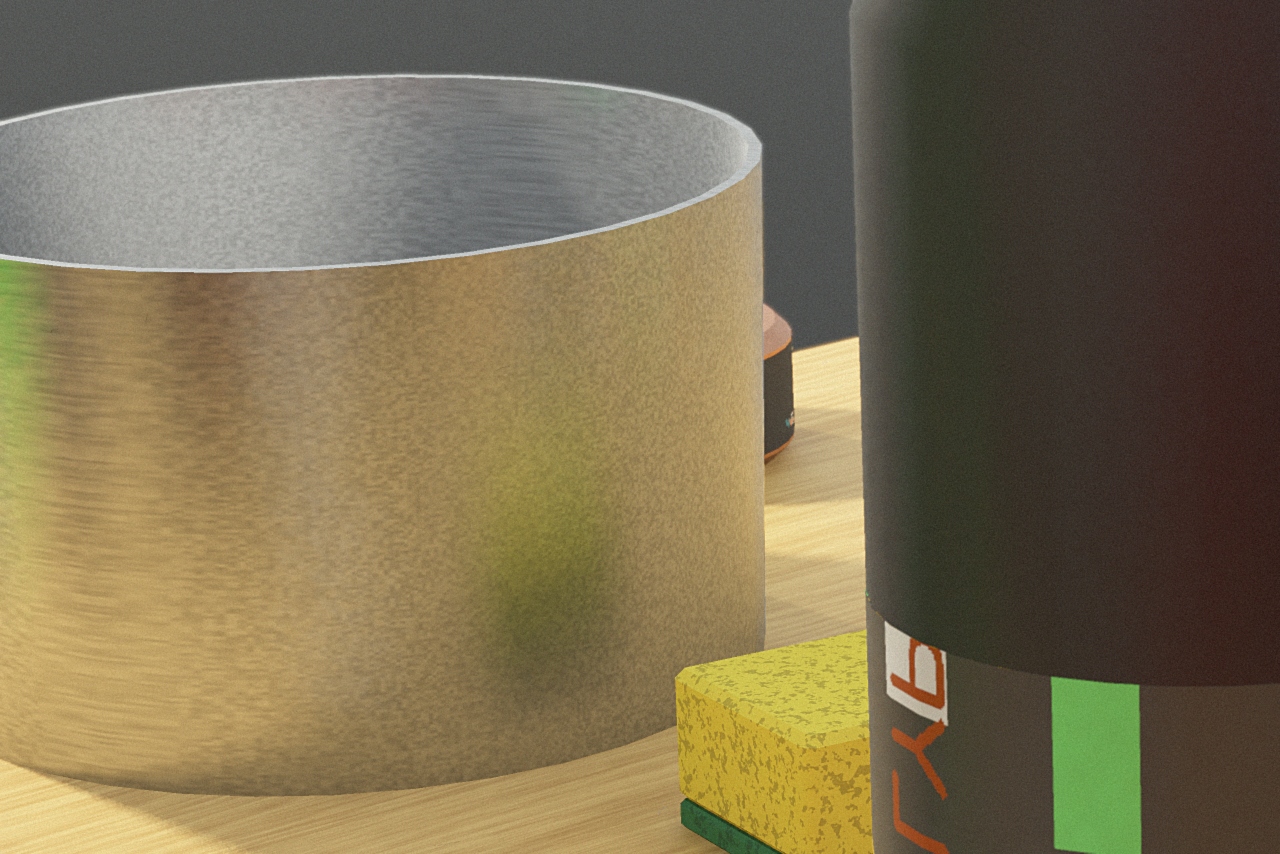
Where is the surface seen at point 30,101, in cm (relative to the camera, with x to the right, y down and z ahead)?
(-62.0, -33.1, 498.9)

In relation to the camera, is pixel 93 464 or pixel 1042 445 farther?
pixel 93 464

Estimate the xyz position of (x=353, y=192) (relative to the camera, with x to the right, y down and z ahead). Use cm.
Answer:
(-7.0, -5.7, 120.0)

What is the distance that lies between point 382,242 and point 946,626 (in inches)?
23.45

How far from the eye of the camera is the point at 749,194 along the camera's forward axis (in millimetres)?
1077

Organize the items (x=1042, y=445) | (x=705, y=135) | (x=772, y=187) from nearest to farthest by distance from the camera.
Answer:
1. (x=1042, y=445)
2. (x=705, y=135)
3. (x=772, y=187)

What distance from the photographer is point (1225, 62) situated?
0.583m

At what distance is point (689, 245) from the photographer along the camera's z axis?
1.049 m

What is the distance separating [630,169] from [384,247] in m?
0.072

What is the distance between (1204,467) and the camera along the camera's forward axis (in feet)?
1.958

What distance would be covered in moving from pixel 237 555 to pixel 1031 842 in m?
0.427

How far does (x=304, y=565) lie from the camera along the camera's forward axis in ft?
3.355

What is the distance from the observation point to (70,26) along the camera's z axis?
211.71 inches

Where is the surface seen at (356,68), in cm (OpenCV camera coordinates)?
(-29.4, -37.2, 508.7)

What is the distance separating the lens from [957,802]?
625mm

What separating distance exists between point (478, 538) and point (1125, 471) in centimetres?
44.0

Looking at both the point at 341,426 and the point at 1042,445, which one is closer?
the point at 1042,445

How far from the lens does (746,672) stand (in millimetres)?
997

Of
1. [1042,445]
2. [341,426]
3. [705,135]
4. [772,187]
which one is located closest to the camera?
[1042,445]

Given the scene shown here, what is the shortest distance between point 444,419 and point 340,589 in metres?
0.042

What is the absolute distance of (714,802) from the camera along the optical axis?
995 mm

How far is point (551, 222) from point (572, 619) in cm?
17.0
